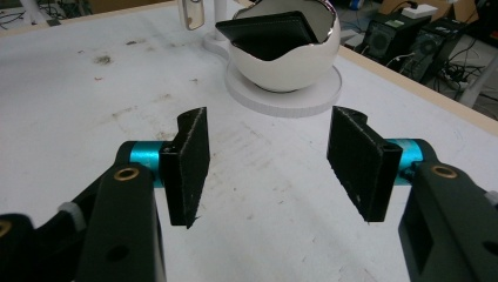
How long would the black leather wallet be if I held it up to a ruler? Report lengths in centimeters. Leave out the unit. 9.2
For this image, determine the depth of the black leather wallet. Report lengths in centimeters. Leave out the unit. 26.7
